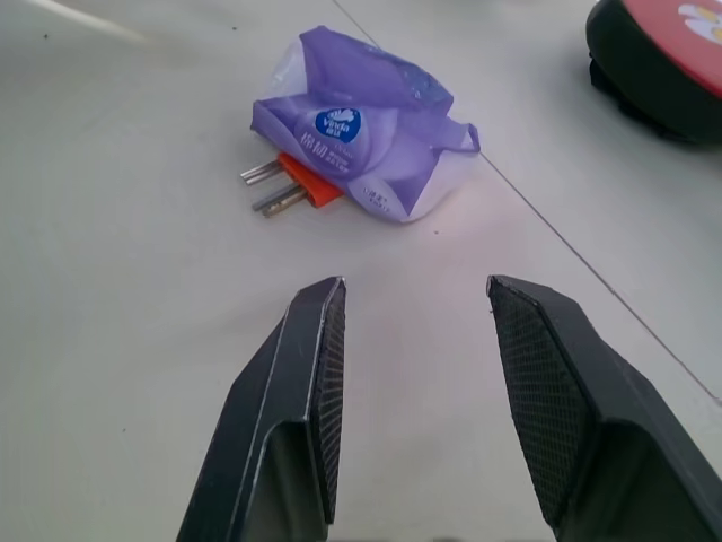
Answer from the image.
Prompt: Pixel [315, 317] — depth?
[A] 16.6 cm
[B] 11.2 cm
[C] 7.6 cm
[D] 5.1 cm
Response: [C] 7.6 cm

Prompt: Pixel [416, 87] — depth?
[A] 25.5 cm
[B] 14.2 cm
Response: [A] 25.5 cm

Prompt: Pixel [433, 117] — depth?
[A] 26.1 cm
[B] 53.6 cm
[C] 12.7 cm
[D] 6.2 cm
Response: [A] 26.1 cm

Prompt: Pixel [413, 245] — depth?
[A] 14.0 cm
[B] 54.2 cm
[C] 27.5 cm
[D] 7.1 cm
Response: [C] 27.5 cm

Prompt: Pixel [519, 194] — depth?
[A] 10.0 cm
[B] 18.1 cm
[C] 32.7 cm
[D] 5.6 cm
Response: [C] 32.7 cm

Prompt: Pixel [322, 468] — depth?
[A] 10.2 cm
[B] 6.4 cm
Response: [B] 6.4 cm

